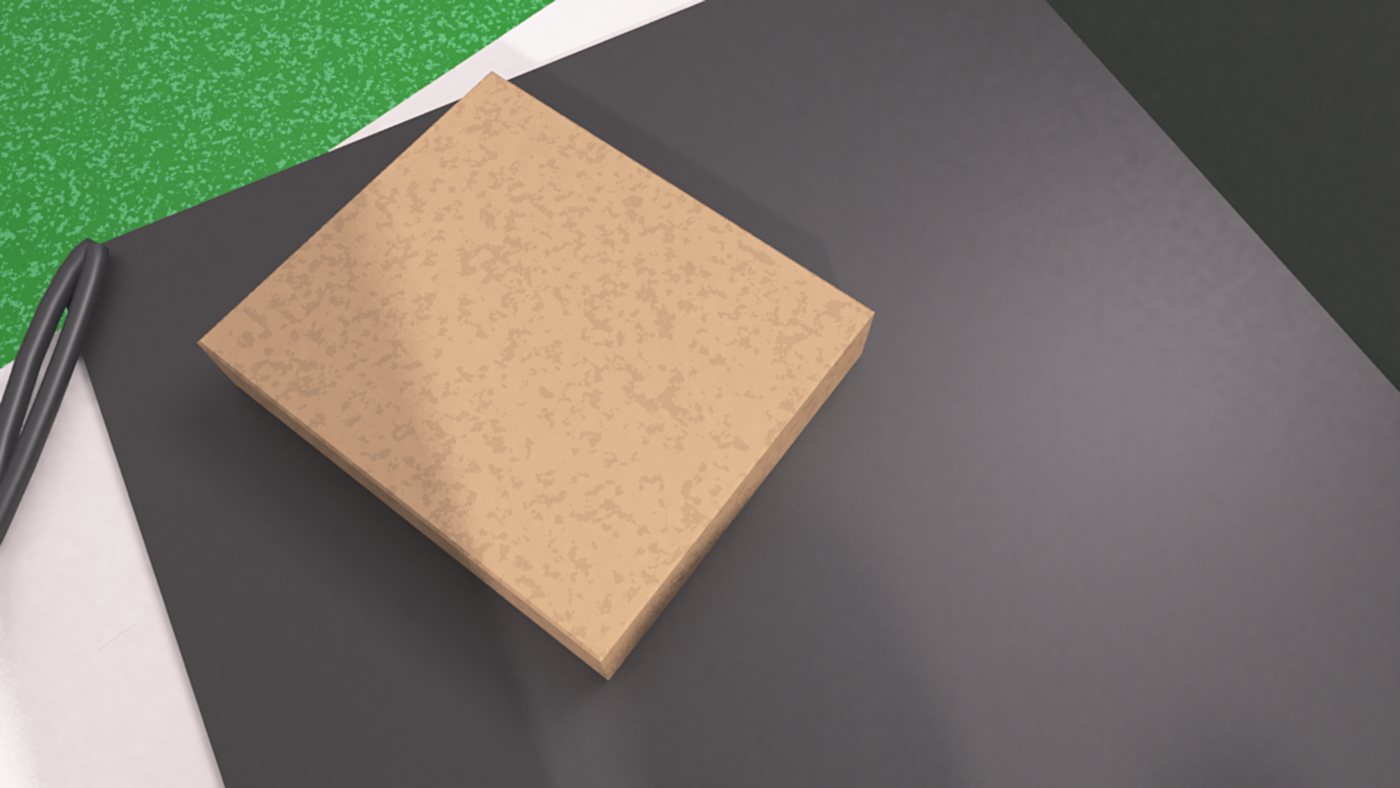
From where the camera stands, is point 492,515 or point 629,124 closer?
point 492,515

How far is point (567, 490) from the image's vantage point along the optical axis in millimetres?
254

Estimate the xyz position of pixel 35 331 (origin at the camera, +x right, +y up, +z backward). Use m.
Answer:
(-0.186, 0.018, -0.293)

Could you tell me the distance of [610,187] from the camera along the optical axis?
0.291 meters

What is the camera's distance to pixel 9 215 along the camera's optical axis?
3.666 ft

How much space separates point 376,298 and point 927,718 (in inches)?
6.95

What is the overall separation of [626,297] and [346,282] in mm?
74

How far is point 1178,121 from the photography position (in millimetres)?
655

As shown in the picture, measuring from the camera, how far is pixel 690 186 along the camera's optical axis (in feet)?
1.059

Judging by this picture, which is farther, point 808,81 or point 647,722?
point 808,81

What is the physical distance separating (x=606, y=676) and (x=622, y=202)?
12.6cm

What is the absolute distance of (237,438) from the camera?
28.7 centimetres

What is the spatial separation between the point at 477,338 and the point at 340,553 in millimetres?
67

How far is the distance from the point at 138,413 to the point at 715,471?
163 mm

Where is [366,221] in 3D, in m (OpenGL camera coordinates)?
(-0.091, 0.047, -0.286)

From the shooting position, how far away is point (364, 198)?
289 millimetres

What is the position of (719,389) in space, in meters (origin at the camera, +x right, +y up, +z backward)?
(0.005, 0.001, -0.265)

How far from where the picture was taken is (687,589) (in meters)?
0.270

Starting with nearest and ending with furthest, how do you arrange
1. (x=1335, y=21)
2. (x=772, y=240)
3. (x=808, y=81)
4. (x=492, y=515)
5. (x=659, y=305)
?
(x=492, y=515)
(x=659, y=305)
(x=772, y=240)
(x=808, y=81)
(x=1335, y=21)

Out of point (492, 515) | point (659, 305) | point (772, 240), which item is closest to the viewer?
point (492, 515)

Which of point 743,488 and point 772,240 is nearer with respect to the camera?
point 743,488

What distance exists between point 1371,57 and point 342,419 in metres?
0.544

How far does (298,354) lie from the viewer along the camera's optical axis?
26.9cm
